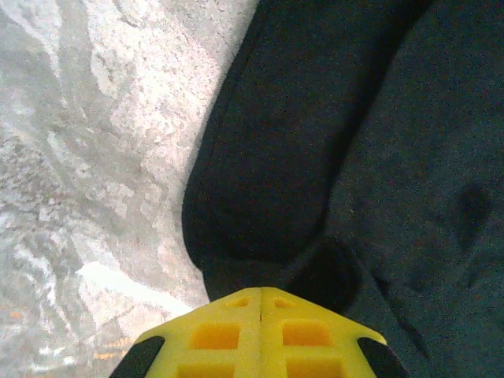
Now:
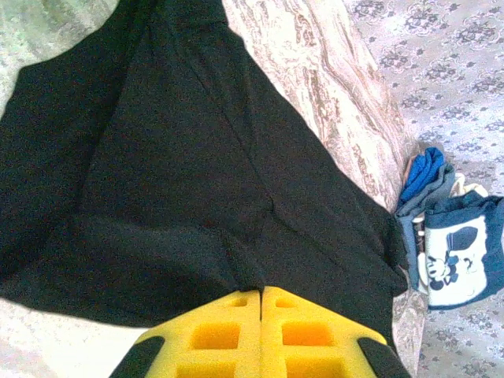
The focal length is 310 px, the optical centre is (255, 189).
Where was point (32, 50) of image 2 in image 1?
out of view
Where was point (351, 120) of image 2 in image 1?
out of view
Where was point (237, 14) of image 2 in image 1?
out of view
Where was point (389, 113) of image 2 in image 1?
out of view
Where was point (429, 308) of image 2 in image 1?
out of view
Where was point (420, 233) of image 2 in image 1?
out of view
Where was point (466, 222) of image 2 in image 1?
out of view
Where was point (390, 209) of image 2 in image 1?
out of view
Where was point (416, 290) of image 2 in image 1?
out of view
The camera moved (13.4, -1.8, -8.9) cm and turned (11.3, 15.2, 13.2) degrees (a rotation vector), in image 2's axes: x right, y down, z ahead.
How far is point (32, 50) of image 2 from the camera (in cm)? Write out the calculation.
Match in image 1: out of view, so can't triangulate
Depth by eye ~ 21.8 cm
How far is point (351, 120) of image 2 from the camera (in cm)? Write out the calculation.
Match in image 1: out of view, so can't triangulate
Depth by eye ~ 52.7 cm
